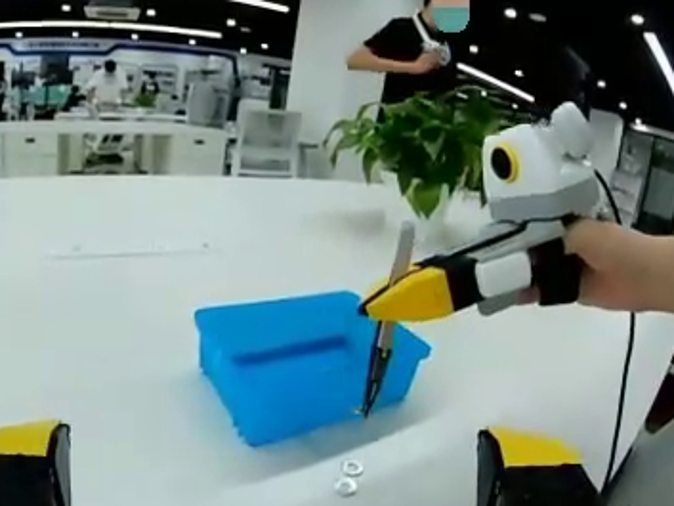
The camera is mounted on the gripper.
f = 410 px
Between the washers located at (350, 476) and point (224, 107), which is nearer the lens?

Should be the washers located at (350, 476).

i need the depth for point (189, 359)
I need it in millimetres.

Estimated at 333 millimetres.

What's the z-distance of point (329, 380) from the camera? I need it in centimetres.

Looks like 27 centimetres.

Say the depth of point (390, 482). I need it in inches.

I'd say 10 inches.

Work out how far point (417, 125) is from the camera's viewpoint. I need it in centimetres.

That's 74 centimetres.

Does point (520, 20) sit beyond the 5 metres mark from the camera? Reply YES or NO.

NO

